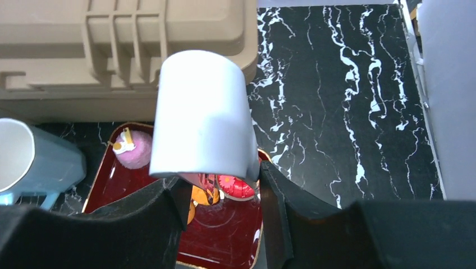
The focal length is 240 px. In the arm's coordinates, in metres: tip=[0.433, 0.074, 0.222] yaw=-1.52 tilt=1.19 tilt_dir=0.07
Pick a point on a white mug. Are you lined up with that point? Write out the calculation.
White mug: pixel (204, 142)
Spot straight below the gripper: (225, 165)
Gap right in the image ≈ -0.003 m
Gap up in the image ≈ -0.002 m
Image right, in the arm's axes = (cos(yaw), sin(yaw)) = (cos(-1.52), sin(-1.52)) = (0.051, -0.999)
Image up, in the arm's axes = (-sin(yaw), cos(yaw)) = (0.999, 0.051)
Move = gap right × image right + gap up × image up = -0.003 × (0.051, -0.999) + (-0.002) × (0.999, 0.051) = (-0.002, 0.003) m
New position = tip + move = (0.433, 0.074) + (-0.002, 0.003) = (0.431, 0.077) m
Length of the move = √((-0.002)² + 0.003²) = 0.004 m
Lined up (within 0.02 m)? 0.004 < 0.02, so yes
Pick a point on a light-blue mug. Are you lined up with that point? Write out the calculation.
Light-blue mug: pixel (42, 161)
Spot straight below the gripper: (225, 165)
Gap right in the image ≈ -0.211 m
Gap up in the image ≈ 0.030 m
Image right, in the arm's axes = (cos(yaw), sin(yaw)) = (cos(-1.52), sin(-1.52)) = (0.051, -0.999)
Image up, in the arm's axes = (-sin(yaw), cos(yaw)) = (0.999, 0.051)
Move = gap right × image right + gap up × image up = -0.211 × (0.051, -0.999) + 0.030 × (0.999, 0.051) = (0.019, 0.212) m
New position = tip + move = (0.433, 0.074) + (0.019, 0.212) = (0.452, 0.286) m
Length of the move = √(0.019² + 0.212²) = 0.213 m
Lined up (within 0.02 m)? 0.213 ≥ 0.02, so no
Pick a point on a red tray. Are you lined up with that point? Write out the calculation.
Red tray: pixel (220, 239)
Spot straight below the gripper: (225, 165)
Gap right in the image ≈ -0.025 m
Gap up in the image ≈ -0.059 m
Image right, in the arm's axes = (cos(yaw), sin(yaw)) = (cos(-1.52), sin(-1.52)) = (0.051, -0.999)
Image up, in the arm's axes = (-sin(yaw), cos(yaw)) = (0.999, 0.051)
Move = gap right × image right + gap up × image up = -0.025 × (0.051, -0.999) + (-0.059) × (0.999, 0.051) = (-0.060, 0.022) m
New position = tip + move = (0.433, 0.074) + (-0.060, 0.022) = (0.373, 0.096) m
Length of the move = √((-0.060)² + 0.022²) = 0.064 m
Lined up (within 0.02 m)? 0.064 ≥ 0.02, so no
